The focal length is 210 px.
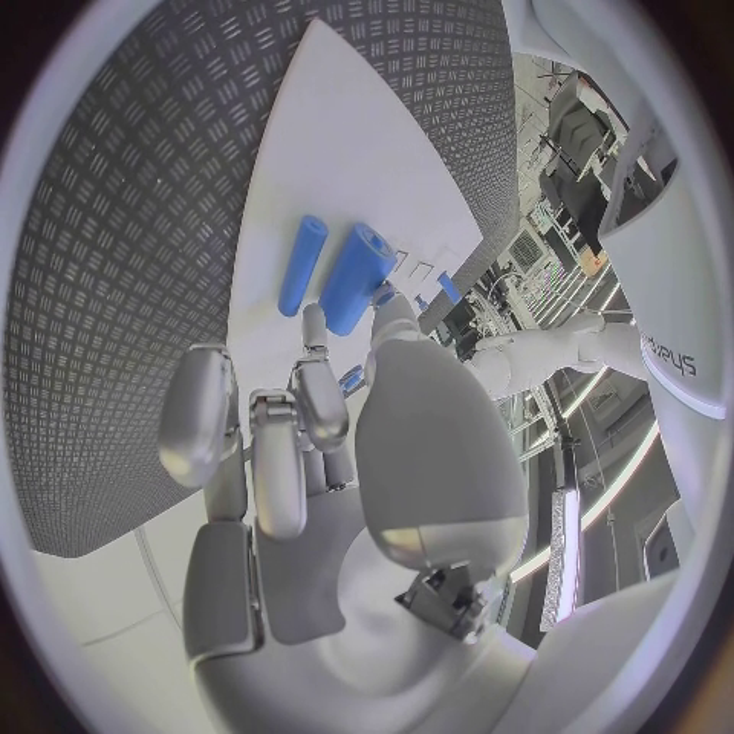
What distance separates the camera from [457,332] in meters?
1.621

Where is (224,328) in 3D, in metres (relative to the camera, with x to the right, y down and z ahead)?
(-0.098, -0.022, 0.128)

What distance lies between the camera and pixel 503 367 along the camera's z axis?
13.79 inches

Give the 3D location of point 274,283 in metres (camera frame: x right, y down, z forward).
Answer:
(-0.058, -0.045, 0.128)

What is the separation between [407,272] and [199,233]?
21.2 centimetres

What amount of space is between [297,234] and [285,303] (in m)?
0.038

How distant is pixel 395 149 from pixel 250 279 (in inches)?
4.38

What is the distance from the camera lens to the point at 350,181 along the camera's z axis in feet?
0.336

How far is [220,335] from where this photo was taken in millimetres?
130

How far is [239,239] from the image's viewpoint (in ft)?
0.297

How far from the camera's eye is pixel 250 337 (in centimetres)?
15.0

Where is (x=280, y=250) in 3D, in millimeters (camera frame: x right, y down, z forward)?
(-48, -56, 112)

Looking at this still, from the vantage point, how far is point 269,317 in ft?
0.490

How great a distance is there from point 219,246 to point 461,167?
0.200m

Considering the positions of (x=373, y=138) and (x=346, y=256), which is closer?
(x=373, y=138)

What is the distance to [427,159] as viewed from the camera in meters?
0.119

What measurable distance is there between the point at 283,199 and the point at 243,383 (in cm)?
15.2

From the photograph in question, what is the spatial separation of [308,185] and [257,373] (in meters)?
0.151

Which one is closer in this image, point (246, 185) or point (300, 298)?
point (246, 185)

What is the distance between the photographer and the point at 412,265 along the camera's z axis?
8.94 inches
